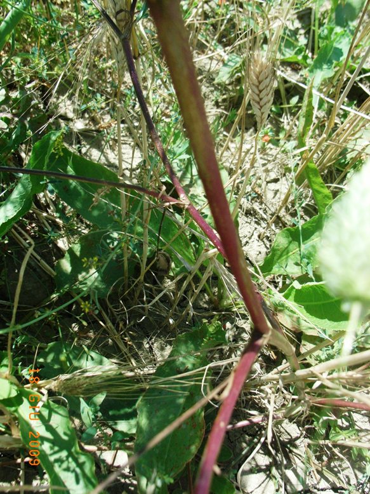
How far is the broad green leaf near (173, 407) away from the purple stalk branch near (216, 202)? About 0.214 m
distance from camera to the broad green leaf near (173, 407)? About 0.512 m
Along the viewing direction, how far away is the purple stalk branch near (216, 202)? About 0.358 m
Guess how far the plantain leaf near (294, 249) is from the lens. About 0.615 m
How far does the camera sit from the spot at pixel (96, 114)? About 0.696 m
